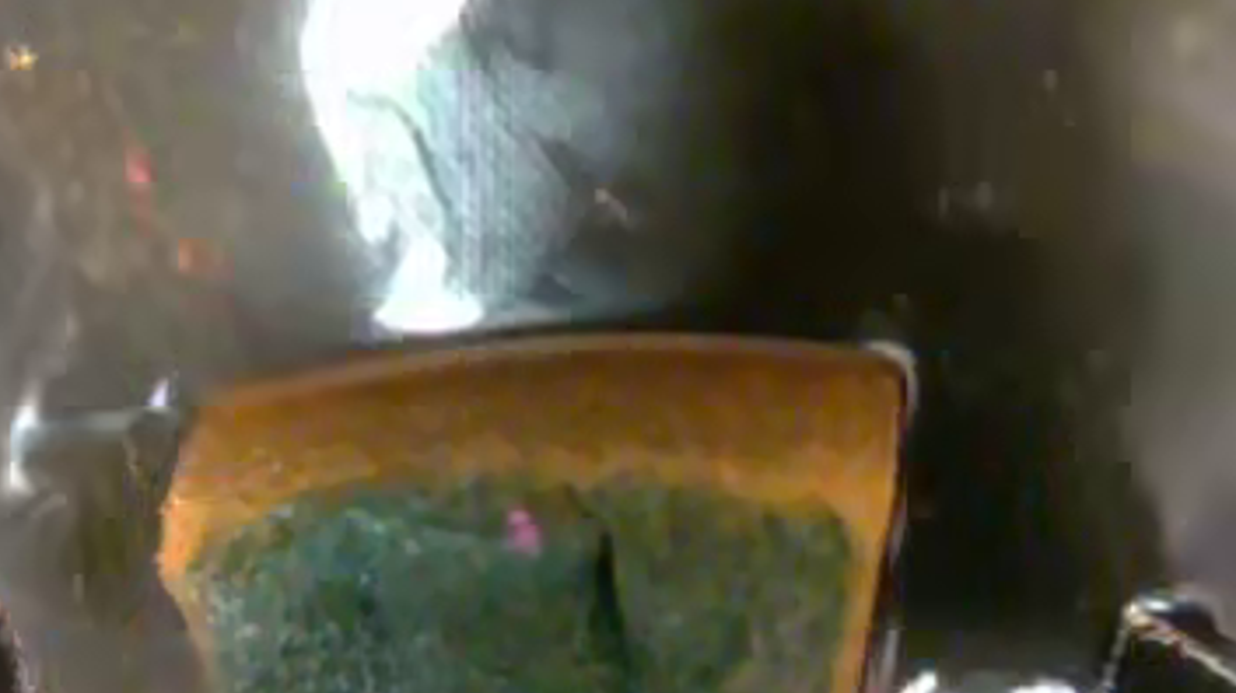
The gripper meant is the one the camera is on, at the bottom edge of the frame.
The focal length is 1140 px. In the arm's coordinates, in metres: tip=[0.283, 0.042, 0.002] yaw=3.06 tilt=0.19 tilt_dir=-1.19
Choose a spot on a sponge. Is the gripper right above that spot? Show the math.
Sponge: at (540, 540)
Going straight down, the gripper lands at: (558, 664)
Error right in the picture ≈ 0.000 m
Error up in the picture ≈ 0.017 m
Picture right, in the arm's axes = (cos(yaw), sin(yaw)) = (cos(3.06), sin(3.06)) = (-0.997, 0.082)
Picture up, in the arm's axes = (-sin(yaw), cos(yaw)) = (-0.082, -0.997)
Move = error right * picture right + error up * picture up = 0.000 * (-0.997, 0.082) + 0.017 * (-0.082, -0.997) = (-0.001, -0.017) m
New position = tip + move = (0.283, 0.042) + (-0.001, -0.017) = (0.282, 0.025) m
Distance to move = sqrt((-0.001)^2 + (-0.017)^2) = 0.017 m
Lined up (within 0.02 m)? 0.017 < 0.02, so yes
